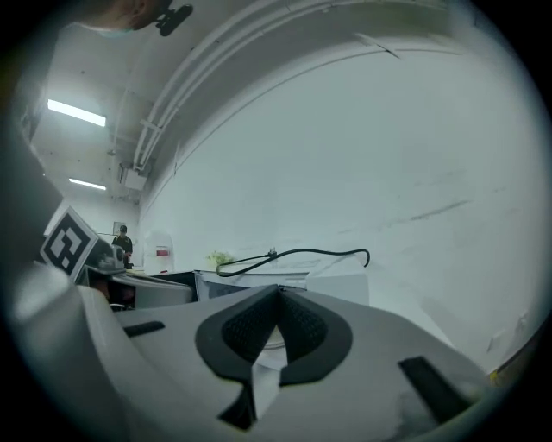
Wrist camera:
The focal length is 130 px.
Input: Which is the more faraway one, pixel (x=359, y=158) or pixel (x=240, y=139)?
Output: pixel (x=240, y=139)
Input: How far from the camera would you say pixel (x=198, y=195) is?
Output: 105.6 cm
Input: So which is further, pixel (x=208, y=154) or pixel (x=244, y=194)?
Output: pixel (x=208, y=154)
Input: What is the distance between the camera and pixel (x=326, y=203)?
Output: 51.2 cm
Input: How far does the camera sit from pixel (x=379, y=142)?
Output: 42.0 cm
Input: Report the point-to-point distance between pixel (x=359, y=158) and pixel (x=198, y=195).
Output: 119.8 cm
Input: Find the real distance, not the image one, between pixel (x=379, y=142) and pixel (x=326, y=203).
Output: 36.7 cm
